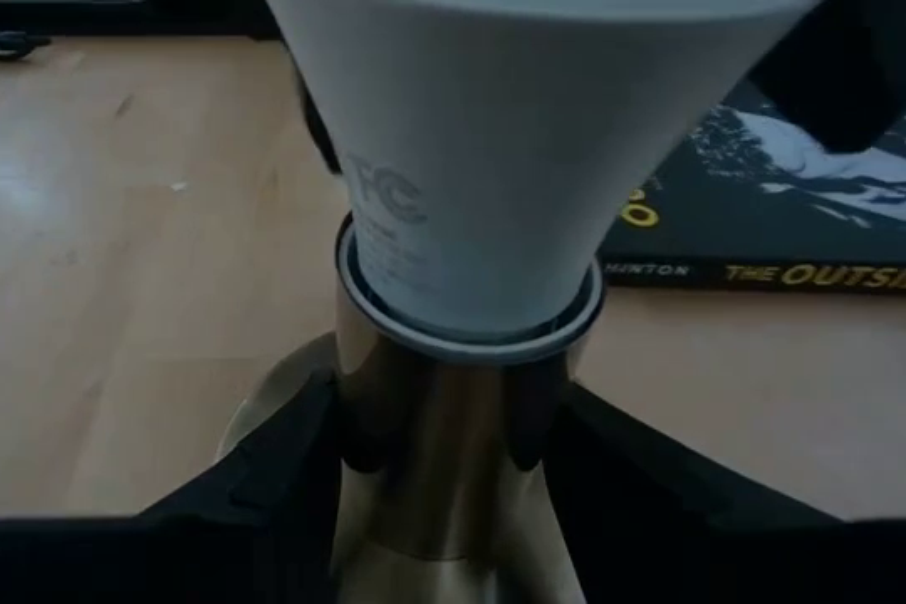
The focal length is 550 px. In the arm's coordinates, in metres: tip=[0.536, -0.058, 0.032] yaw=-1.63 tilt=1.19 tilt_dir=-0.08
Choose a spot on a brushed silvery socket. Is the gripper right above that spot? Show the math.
Brushed silvery socket: pixel (437, 453)
Where the gripper would land: (427, 485)
Gap right in the picture ≈ -0.004 m
Gap up in the picture ≈ -0.022 m, after correcting for the viewing angle (in raw pixels, the point is above the landing spot)
Picture right, in the arm's axes = (cos(yaw), sin(yaw)) = (cos(-1.63), sin(-1.63)) = (-0.059, -0.998)
Picture up, in the arm's axes = (-sin(yaw), cos(yaw)) = (0.998, -0.059)
Move = gap right · picture right + gap up · picture up = -0.004 · (-0.059, -0.998) + (-0.022) · (0.998, -0.059) = (-0.022, 0.005) m
New position = tip + move = (0.536, -0.058) + (-0.022, 0.005) = (0.514, -0.053) m
Length of the move = √((-0.022)² + 0.005²) = 0.023 m
Lined up (within 0.02 m)? 0.023 ≥ 0.02, so no
